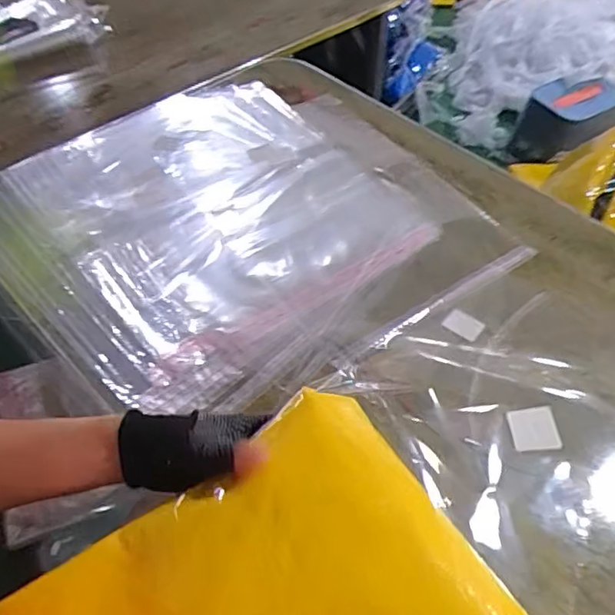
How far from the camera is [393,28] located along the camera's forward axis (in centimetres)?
138.7

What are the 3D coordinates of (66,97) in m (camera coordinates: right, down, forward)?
(-0.398, -0.348, 0.980)

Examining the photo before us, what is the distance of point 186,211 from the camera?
2.557ft

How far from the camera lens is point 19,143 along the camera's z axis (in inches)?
34.44

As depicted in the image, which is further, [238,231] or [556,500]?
[238,231]

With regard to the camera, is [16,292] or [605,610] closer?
[605,610]

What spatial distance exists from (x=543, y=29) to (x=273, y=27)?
104.0 cm

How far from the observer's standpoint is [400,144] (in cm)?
86.8

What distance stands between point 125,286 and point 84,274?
0.061 meters

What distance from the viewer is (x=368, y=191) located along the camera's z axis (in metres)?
0.795

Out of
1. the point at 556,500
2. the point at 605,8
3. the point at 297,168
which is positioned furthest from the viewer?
the point at 605,8

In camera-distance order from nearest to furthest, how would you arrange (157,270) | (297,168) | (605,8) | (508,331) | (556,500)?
(556,500), (508,331), (157,270), (297,168), (605,8)

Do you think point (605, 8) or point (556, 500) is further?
point (605, 8)

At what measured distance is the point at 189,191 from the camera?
0.795 meters

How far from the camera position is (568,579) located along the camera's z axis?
0.485 meters

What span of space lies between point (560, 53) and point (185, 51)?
1254 mm

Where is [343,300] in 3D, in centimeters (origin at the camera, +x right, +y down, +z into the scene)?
(4.0, -0.7, 66.6)

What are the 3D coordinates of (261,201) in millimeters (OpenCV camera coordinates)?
(-61, -142, 790)

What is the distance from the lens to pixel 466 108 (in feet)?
5.745

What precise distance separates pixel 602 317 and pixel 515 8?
1.515 meters

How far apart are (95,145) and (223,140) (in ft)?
0.633

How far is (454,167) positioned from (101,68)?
659 mm

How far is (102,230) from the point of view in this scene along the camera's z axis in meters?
0.747
